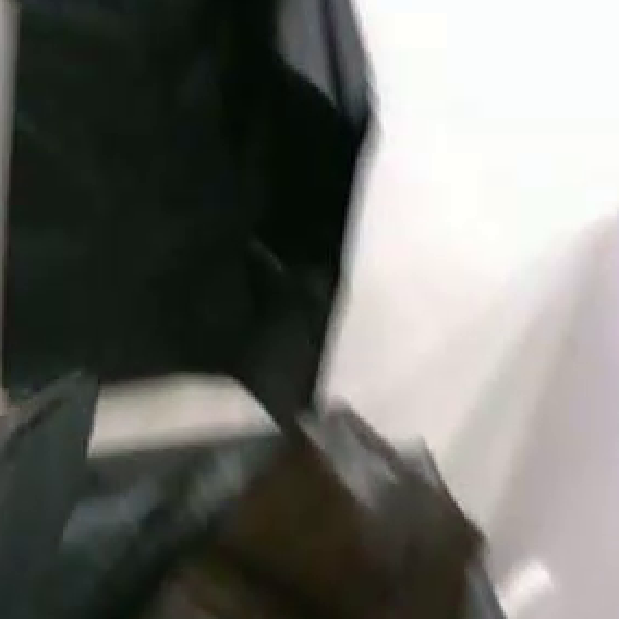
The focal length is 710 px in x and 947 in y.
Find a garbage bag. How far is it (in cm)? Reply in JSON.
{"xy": [192, 81], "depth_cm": 51.8}
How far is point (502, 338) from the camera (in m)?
0.808
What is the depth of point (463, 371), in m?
0.802
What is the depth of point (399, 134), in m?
0.645
